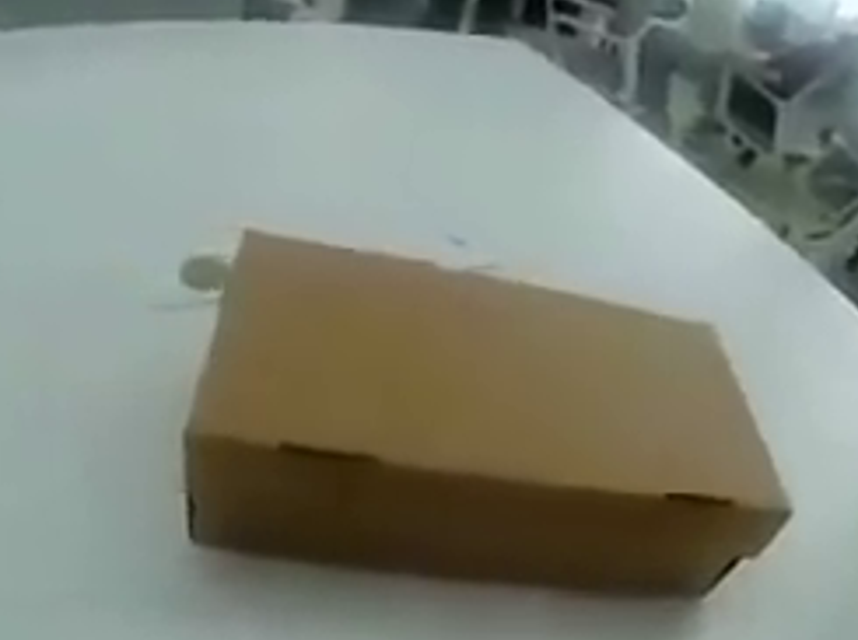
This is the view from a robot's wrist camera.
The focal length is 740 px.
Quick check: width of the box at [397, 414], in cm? around 16.6 centimetres
